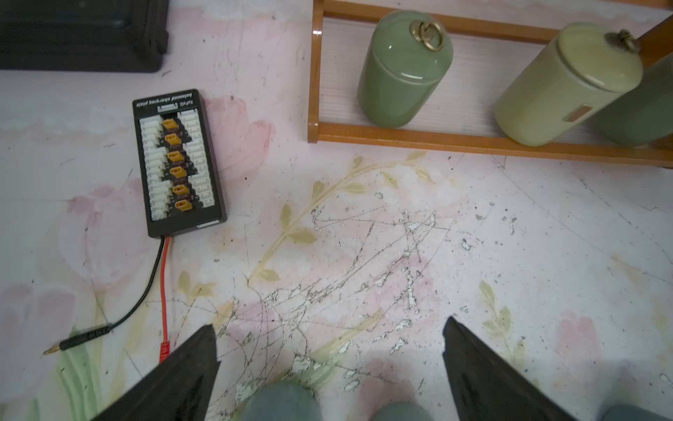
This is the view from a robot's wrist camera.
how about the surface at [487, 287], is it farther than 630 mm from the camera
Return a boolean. false
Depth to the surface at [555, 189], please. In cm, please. approximately 29.9 cm
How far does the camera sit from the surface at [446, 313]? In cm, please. approximately 24.9 cm
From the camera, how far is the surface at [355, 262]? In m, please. approximately 0.252 m
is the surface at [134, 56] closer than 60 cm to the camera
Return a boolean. true
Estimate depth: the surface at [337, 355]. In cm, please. approximately 22.9 cm
